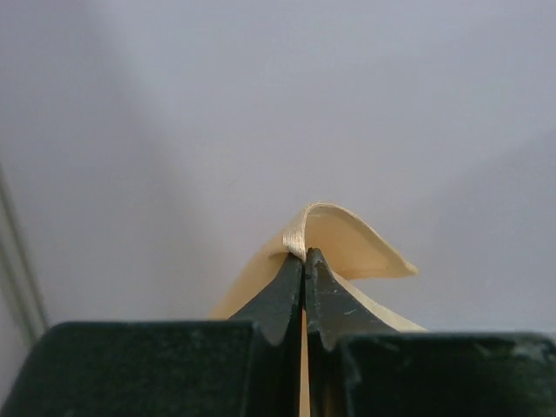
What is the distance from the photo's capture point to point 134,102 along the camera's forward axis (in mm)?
424

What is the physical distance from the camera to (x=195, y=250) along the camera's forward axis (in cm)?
56.4

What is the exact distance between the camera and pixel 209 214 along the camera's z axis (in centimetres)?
52.6

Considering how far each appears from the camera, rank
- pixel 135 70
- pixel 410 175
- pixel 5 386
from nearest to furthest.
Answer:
1. pixel 135 70
2. pixel 410 175
3. pixel 5 386

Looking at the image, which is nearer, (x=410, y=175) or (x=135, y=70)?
(x=135, y=70)

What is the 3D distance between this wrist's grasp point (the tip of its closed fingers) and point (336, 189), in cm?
38.2

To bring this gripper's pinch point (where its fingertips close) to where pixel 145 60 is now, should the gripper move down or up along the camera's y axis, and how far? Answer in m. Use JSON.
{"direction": "up", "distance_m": 0.173}

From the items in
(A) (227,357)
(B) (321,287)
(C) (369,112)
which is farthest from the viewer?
(C) (369,112)

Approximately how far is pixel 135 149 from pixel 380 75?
0.985ft

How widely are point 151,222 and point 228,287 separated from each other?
17.0 cm

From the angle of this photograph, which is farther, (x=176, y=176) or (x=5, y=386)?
(x=5, y=386)

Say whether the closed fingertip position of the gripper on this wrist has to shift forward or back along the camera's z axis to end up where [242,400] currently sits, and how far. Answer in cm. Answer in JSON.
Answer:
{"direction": "back", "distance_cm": 11.7}

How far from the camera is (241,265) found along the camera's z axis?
0.593m

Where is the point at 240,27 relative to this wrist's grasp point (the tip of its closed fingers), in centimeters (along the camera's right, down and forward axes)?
(-4.9, -20.5, 23.7)

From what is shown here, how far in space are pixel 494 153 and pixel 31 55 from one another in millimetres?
568

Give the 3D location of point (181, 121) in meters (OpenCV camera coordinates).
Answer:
(-0.111, -0.101, 0.442)

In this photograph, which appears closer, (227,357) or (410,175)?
(227,357)

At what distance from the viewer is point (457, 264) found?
64.5cm

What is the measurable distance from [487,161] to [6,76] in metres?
0.590

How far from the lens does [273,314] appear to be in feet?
0.273

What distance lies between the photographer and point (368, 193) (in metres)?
0.529

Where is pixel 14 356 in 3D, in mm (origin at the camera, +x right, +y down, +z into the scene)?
(-387, 218, 577)

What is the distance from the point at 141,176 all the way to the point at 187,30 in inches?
7.36

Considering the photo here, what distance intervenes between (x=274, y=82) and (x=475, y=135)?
282 mm

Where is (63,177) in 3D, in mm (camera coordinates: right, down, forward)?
(-258, -37, 470)

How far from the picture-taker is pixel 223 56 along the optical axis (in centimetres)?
40.2

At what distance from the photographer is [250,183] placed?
0.501 m
